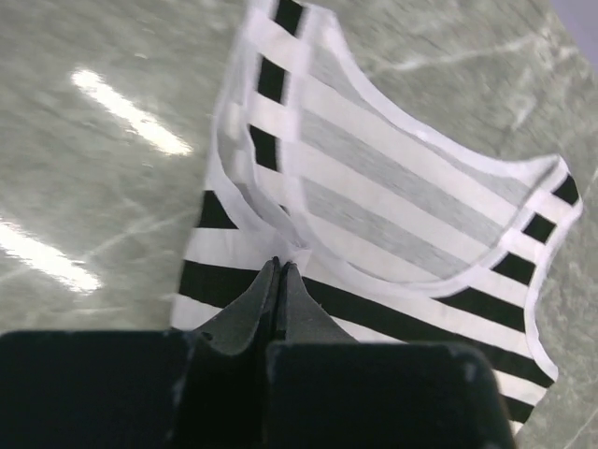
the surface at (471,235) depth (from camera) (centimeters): 28.4
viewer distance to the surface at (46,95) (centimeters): 18.9
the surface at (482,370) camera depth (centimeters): 3.2
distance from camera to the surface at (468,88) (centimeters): 26.5
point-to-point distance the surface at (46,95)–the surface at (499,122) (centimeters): 29.9
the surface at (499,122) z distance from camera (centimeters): 27.7
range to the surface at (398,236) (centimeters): 26.4
